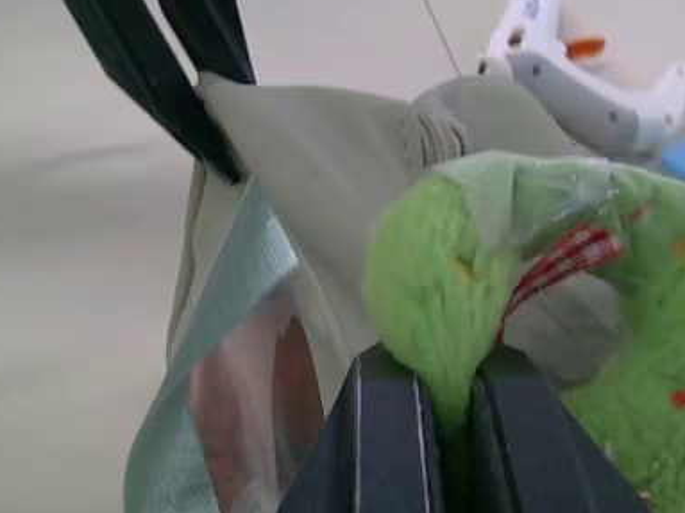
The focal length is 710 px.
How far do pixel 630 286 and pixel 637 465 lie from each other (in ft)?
0.085

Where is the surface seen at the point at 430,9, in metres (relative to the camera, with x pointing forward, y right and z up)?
(0.468, 0.057, 0.159)

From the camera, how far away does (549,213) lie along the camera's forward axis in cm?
9.2

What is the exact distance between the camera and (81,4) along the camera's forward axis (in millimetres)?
179

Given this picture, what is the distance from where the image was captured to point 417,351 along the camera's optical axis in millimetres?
78

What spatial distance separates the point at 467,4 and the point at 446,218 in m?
0.430

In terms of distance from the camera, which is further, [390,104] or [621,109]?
[621,109]

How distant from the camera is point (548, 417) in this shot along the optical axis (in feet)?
0.226

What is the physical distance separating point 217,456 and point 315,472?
0.117 metres

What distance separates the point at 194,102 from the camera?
18.8 centimetres

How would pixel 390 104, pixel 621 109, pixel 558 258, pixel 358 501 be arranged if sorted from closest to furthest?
pixel 358 501 → pixel 558 258 → pixel 390 104 → pixel 621 109

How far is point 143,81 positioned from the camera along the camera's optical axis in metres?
0.180

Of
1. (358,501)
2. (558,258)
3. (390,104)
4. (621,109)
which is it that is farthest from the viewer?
(621,109)

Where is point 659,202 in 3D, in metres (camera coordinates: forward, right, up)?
(0.098, 0.044, 0.007)

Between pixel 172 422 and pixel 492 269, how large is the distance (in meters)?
0.127

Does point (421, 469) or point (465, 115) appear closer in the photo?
point (421, 469)

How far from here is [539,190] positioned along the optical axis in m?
0.093

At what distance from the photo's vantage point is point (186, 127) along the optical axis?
0.607 ft

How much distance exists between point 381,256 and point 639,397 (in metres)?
0.041

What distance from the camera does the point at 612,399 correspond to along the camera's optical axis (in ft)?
0.311

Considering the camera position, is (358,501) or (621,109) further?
(621,109)

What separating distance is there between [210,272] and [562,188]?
101 mm

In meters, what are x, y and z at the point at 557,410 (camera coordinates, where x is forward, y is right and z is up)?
(0.070, 0.022, -0.016)
